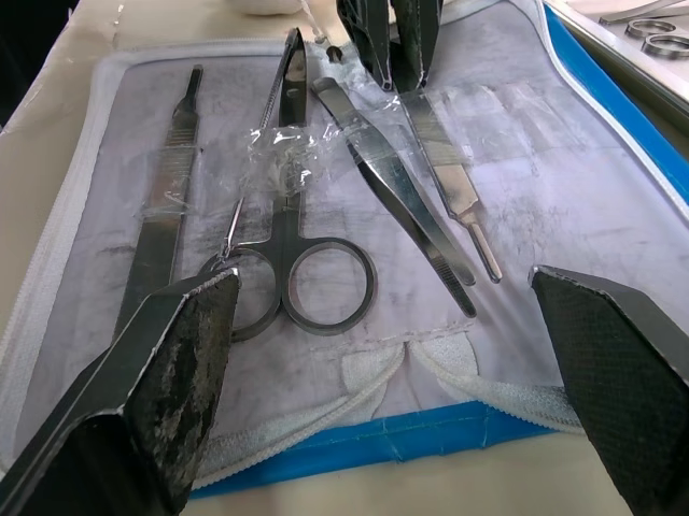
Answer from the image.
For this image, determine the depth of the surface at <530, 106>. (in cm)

The range from the camera to the surface at <530, 106> is 13.9 cm.

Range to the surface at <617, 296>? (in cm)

From where the picture was taken, the surface at <617, 296> is about 7.1 cm away.

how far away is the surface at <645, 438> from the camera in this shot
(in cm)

The surface at <645, 438> sits 6.2 cm from the camera.

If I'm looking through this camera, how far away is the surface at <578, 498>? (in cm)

From where the picture was taken, the surface at <578, 498> is about 7.4 cm away.

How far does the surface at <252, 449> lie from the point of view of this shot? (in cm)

The z-distance from the camera to the surface at <252, 449> is 7.9 cm.

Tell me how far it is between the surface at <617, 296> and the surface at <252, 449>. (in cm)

The 3D distance between the surface at <617, 296> and the surface at <252, 449> comes to 7.1 cm.

